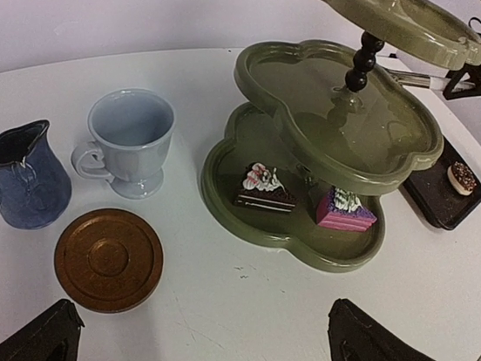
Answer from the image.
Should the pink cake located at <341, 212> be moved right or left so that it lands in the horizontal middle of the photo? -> left
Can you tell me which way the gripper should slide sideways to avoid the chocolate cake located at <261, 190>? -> left
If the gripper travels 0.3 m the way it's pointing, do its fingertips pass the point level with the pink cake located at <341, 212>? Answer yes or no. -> yes
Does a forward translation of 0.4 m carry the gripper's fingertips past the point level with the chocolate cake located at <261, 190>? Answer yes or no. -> yes
